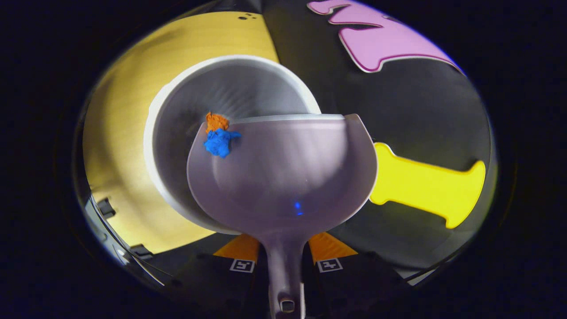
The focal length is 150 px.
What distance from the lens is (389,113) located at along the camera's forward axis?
0.593 ft

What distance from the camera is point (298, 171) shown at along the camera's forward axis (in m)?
0.153

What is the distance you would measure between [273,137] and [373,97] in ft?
0.674

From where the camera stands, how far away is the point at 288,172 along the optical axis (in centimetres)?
15.4

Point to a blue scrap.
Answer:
(219, 142)

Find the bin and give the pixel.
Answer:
(230, 88)

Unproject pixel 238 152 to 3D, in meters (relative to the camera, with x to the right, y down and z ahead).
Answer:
(-0.054, -0.014, 0.159)

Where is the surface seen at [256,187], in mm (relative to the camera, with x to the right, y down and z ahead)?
(-30, 30, 150)

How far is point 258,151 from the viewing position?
159 mm

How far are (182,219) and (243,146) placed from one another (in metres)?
0.235

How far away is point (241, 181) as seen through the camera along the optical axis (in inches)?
5.95

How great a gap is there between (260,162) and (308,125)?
0.244 feet

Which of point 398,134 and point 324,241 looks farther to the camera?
point 398,134

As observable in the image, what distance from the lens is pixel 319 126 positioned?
0.159 m

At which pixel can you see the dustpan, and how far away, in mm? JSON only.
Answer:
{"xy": [288, 173], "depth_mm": 154}

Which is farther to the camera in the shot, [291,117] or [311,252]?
[291,117]

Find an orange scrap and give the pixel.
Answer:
(216, 121)

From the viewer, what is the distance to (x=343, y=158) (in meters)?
0.152

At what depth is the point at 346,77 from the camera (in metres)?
0.218

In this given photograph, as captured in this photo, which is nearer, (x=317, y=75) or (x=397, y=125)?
(x=397, y=125)

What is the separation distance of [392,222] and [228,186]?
30.7 cm
